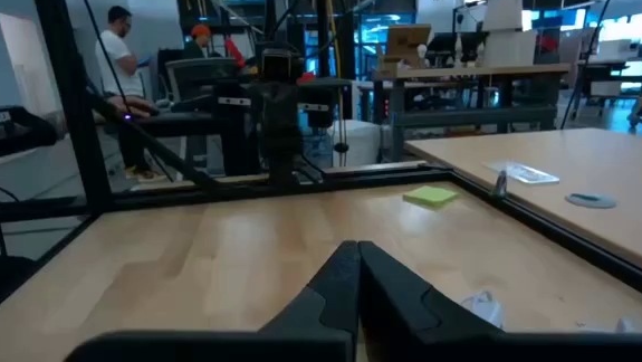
Where along the depth axis is the point at (x=347, y=200), counting from the camera in m?
The camera is 0.708 meters from the point at (x=347, y=200).
The point at (x=602, y=158) further away than the point at (x=228, y=304)? Write 1 for yes and 0 for no.
1
How much is the distance from the point at (x=347, y=200) to the point at (x=602, y=158) in m?
Roughly 0.694 meters.
Checking: how far is the point at (x=506, y=7) from my camera right now in m?
The depth is 2.372 meters.
Less than 0.3 meters between the lens and the point at (x=543, y=298)? Write 1 for yes and 0 for no.
0
Length of the straight line joining the point at (x=543, y=298) and the point at (x=228, y=304) in m?
That's roughly 0.342 meters.
what is distance of the point at (x=498, y=288) to the camera
Use m.
It's roughly 0.405 meters from the lens.
For this image, determine the depth of the point at (x=172, y=317). Use m.
Estimated at 0.384 meters.
